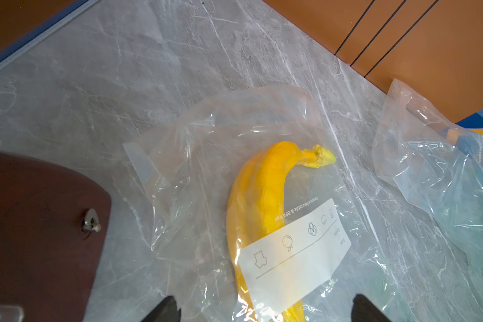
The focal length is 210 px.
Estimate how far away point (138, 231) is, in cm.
19.8
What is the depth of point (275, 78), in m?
0.319
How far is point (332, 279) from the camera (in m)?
0.251
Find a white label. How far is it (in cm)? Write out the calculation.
Location: (293, 260)
Opposite edges: (278, 229), (312, 290)
Span in the image = √((312 − 278)² + (290 − 229)²) = 70 px
True span ≈ 5.3 cm
Distance = focal length × true span / span in the image = 210 × 5.3 / 70 = 15.9 cm
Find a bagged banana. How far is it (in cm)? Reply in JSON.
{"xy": [265, 246], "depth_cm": 16.2}
